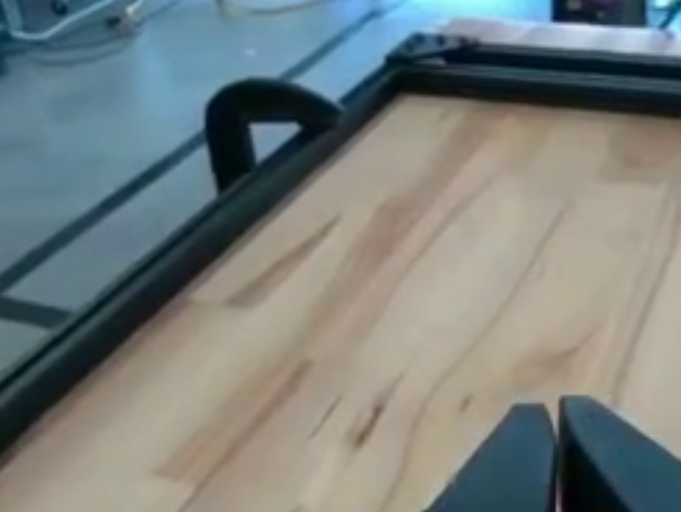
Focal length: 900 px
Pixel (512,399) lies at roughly 400 millimetres from the camera.
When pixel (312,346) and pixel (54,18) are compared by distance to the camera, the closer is pixel (312,346).
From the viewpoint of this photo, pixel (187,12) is 3925 millimetres away.
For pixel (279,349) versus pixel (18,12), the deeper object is pixel (18,12).
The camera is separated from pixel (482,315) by 457 millimetres.
